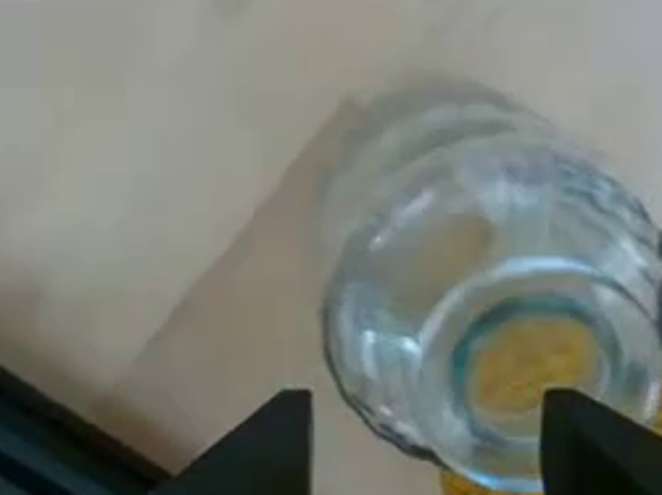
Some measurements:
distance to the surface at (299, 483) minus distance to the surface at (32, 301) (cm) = -13.0
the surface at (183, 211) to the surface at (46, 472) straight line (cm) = 7.4
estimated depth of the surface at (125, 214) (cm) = 21.0
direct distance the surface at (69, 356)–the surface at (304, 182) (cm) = 7.7
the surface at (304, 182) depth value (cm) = 21.0
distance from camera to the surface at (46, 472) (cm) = 21.2
